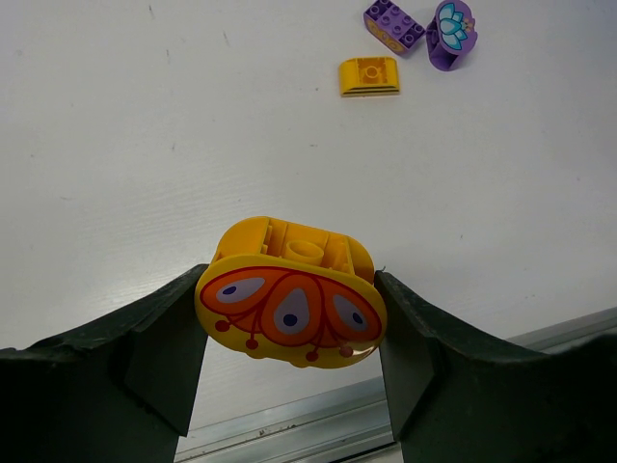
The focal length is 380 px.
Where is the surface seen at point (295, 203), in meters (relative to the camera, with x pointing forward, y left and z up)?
(0.382, 0.013, 0.032)

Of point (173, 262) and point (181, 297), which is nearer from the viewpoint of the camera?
point (181, 297)

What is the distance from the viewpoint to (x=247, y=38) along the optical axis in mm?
405

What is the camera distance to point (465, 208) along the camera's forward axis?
38.9cm

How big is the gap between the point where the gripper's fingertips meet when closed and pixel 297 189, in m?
0.242

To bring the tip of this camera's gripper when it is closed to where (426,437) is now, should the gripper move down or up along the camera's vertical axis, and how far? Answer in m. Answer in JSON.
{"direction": "down", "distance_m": 0.028}

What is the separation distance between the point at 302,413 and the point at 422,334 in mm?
309

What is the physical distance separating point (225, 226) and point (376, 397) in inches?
8.72

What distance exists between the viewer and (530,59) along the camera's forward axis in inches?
16.42

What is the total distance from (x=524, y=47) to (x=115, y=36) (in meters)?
0.448

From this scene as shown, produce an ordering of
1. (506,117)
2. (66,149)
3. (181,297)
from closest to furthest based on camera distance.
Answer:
(181,297) → (66,149) → (506,117)

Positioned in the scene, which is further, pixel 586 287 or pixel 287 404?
pixel 586 287

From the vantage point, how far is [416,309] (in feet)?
0.330

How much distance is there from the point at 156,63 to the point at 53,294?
255mm

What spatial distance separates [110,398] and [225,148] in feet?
1.115

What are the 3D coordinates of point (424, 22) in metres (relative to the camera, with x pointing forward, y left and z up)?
(0.419, -0.130, 0.237)

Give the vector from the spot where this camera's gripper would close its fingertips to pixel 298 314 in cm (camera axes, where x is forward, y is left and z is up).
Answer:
(-2.8, -0.3, -0.9)

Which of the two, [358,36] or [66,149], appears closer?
[66,149]

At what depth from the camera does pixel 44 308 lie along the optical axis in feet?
1.168

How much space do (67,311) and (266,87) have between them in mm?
296

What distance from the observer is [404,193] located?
15.29 inches

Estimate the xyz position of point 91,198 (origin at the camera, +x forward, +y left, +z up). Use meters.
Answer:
(0.373, 0.216, 0.036)

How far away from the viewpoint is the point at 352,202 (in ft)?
1.262

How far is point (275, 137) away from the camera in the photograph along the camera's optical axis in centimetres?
39.0

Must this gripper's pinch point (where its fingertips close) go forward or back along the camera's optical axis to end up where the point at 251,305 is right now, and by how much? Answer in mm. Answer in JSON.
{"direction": "back", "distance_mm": 29}

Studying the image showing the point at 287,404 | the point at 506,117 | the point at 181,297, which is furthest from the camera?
the point at 506,117

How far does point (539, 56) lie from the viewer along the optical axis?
41.8 centimetres
